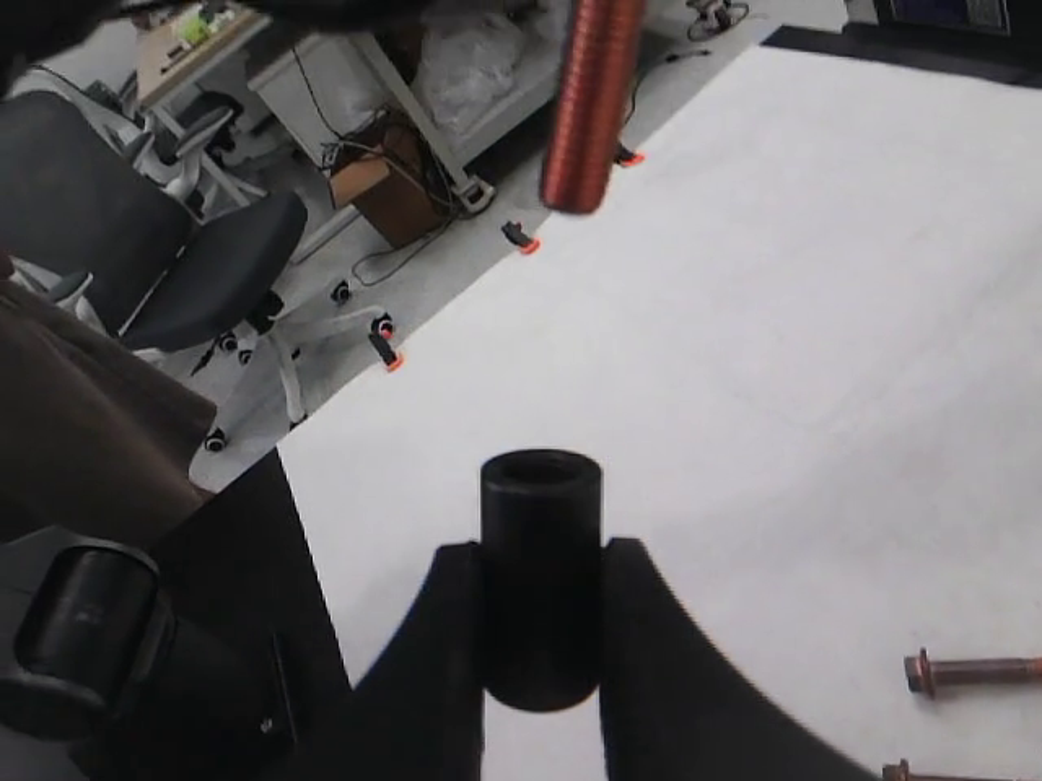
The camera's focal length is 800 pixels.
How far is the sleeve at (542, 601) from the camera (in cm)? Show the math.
True span ~ 3.5 cm
Edge pixels: (542, 449), (542, 711)
Span in the image = 711 - 449 = 262 px
Distance from the camera = focal length * true span / span in the image = 800 * 3.5 / 262 = 10.7 cm
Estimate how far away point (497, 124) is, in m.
2.51
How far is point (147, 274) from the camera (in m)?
2.42
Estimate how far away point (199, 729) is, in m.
0.49
